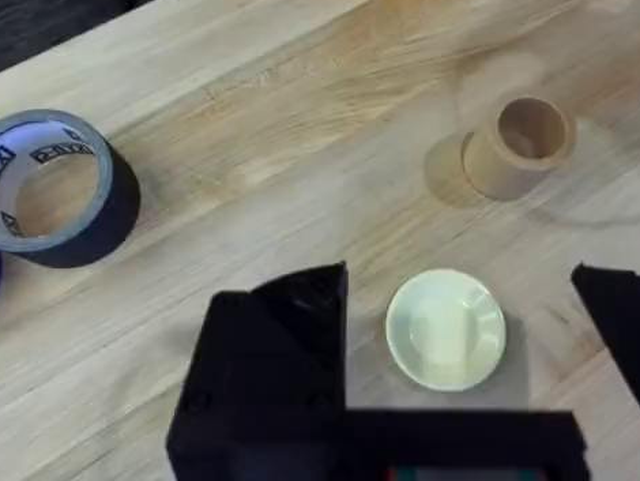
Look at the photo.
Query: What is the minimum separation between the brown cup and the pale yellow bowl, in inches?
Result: about 2.3 inches
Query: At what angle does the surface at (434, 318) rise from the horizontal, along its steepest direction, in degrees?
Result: about 2°
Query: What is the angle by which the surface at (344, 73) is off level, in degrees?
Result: about 0°
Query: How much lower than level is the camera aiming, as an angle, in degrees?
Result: about 75°
